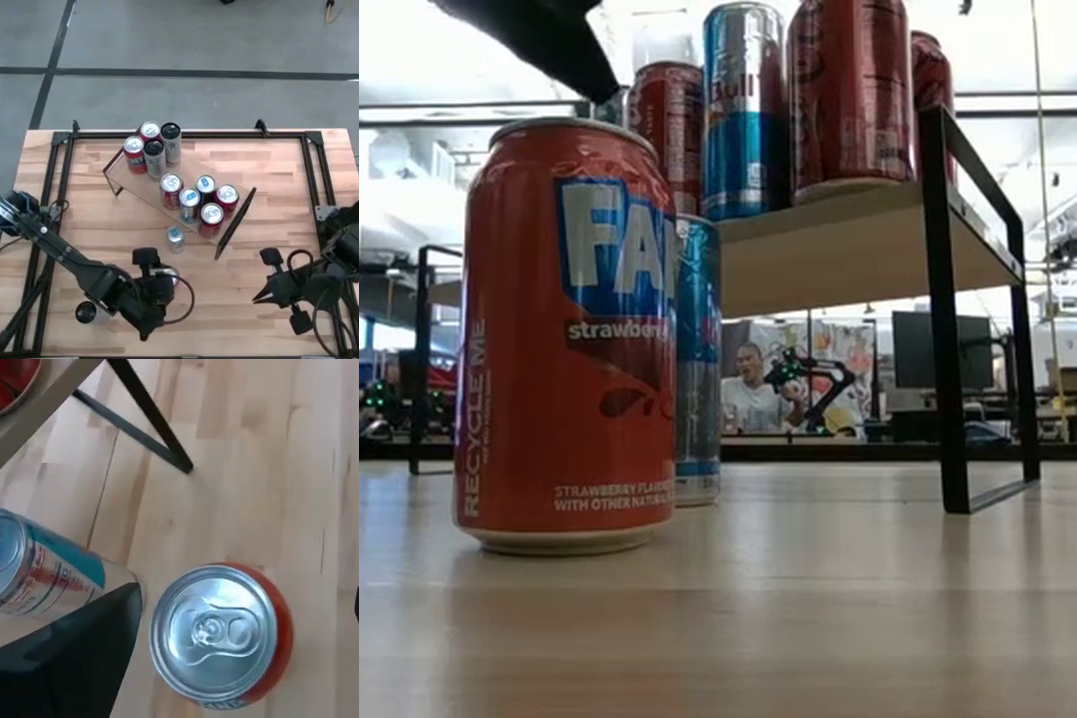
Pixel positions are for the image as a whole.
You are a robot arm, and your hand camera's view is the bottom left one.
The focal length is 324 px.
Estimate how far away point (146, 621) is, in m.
0.263
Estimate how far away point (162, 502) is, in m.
0.297
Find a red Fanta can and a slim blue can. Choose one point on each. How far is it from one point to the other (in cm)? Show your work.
Red Fanta can: pixel (219, 636), depth ~ 12.7 cm
Slim blue can: pixel (9, 566), depth ~ 14.9 cm
Offset across the image ~ 10.1 cm
Depth offset = 14.9 - 12.7 = 2.2 cm
Straight-line distance = sqrt(offset across the image**2 + depth offset**2) = sqrt(10.1**2 + 2.2**2) = 10.3 cm
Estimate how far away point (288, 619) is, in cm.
13.6
